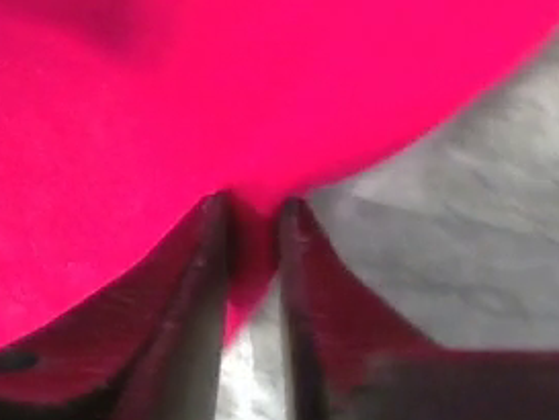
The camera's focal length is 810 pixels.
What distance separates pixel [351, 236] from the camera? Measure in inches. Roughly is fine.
Close to 6 inches.

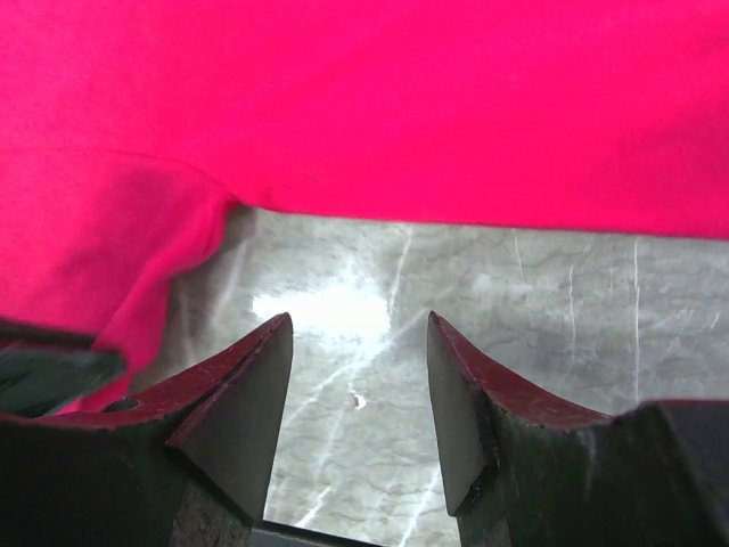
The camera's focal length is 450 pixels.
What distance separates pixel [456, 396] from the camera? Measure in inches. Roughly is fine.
Close to 4 inches.

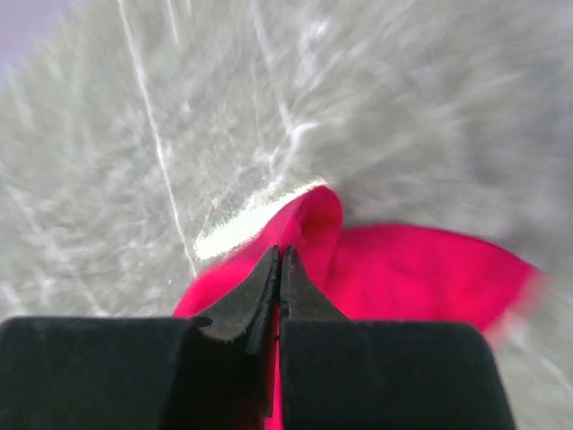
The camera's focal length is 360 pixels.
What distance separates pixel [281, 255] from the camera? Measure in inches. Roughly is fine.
Close to 5 inches.

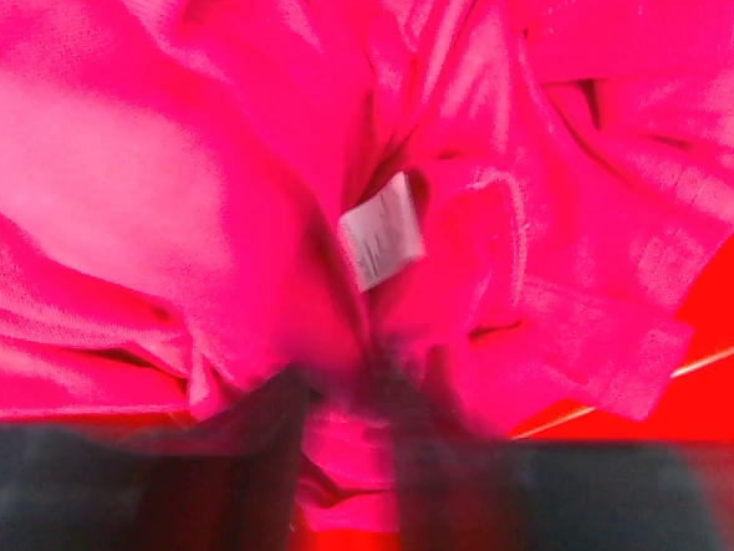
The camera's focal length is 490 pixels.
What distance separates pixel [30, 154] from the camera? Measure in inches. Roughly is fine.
Close to 4 inches.

